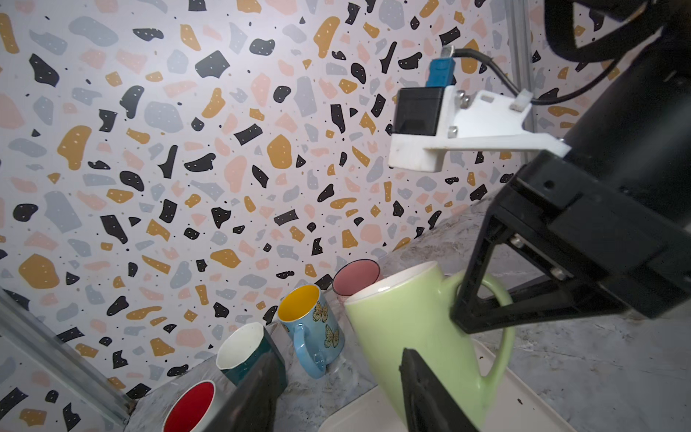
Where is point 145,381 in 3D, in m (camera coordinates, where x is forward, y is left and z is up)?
(0.562, 0.476, -0.367)

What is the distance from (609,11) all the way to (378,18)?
0.537 m

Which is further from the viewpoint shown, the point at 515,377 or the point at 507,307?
the point at 515,377

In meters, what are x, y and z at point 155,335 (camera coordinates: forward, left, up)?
(0.545, 0.434, -0.254)

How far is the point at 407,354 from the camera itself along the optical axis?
3.47 inches

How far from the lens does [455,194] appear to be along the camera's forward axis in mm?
703

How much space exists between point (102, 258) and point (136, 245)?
0.209ft

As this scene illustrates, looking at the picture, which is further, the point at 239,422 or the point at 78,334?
the point at 78,334

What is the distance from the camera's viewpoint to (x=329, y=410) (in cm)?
36.3

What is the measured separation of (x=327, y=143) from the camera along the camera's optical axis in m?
0.568

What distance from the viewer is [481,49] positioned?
2.051 ft

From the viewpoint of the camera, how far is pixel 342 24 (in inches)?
20.65

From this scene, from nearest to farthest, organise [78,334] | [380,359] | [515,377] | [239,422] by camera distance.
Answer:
[239,422] → [380,359] → [515,377] → [78,334]

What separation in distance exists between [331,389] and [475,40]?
0.769 metres

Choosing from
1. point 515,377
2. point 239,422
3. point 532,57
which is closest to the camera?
point 239,422

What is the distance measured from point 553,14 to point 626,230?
9.8 cm

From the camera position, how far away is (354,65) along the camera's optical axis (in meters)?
0.548

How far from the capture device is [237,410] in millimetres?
63

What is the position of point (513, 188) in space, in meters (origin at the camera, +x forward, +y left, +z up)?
(0.127, -0.084, 0.013)

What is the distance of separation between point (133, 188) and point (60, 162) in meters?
0.109

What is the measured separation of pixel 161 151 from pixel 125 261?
227 millimetres

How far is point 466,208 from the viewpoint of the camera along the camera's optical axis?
27.37 inches
